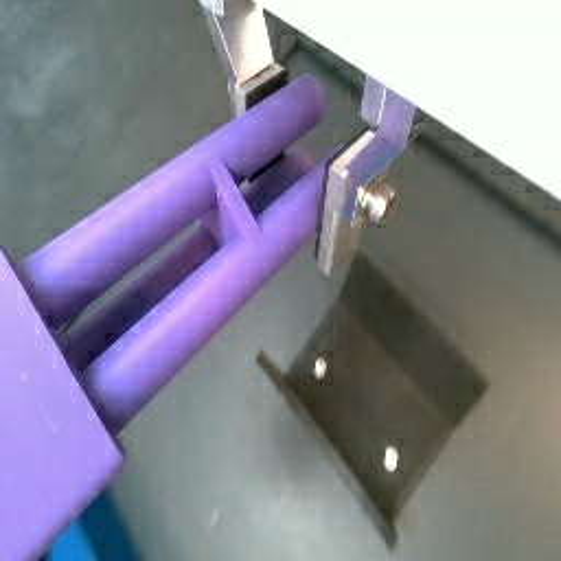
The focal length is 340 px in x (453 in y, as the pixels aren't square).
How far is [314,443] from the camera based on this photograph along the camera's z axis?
287 mm

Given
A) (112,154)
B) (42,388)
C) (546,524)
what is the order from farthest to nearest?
(112,154) → (546,524) → (42,388)

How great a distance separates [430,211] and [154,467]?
313mm

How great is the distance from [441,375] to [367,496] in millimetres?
93

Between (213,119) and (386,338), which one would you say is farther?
(213,119)

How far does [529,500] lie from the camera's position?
240mm

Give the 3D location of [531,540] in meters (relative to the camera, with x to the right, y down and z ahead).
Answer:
(0.177, 0.133, 0.234)

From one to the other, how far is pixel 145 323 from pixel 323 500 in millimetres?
226

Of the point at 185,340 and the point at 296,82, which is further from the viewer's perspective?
the point at 296,82

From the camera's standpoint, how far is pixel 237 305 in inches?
4.47

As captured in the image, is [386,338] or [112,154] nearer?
[386,338]

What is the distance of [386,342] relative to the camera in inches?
11.15

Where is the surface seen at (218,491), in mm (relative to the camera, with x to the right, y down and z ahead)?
(-48, 136, 297)

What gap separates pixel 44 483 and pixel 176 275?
0.06m

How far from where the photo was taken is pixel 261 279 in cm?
11.7

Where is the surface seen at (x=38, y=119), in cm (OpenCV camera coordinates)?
(-23.6, -12.3, 34.0)

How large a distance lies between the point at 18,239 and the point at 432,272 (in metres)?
0.41

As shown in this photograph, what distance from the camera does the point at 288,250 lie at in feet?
0.40

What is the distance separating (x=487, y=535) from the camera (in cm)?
24.1

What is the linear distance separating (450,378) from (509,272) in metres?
0.10

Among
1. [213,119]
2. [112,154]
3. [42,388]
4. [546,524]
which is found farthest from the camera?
[213,119]

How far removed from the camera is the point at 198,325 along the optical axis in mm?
104

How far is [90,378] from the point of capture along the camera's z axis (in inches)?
3.61
